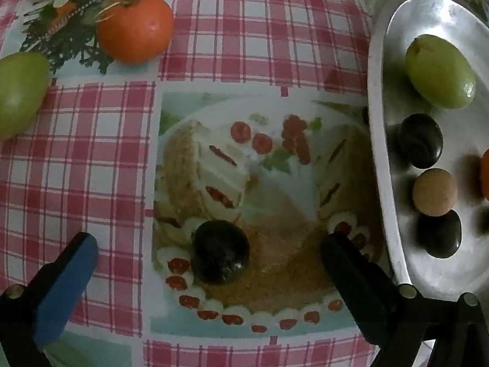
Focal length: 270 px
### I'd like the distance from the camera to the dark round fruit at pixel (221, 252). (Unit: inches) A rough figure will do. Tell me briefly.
Depth: 4 inches.

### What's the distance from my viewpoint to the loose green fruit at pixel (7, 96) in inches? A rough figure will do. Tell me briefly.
Around 4 inches.

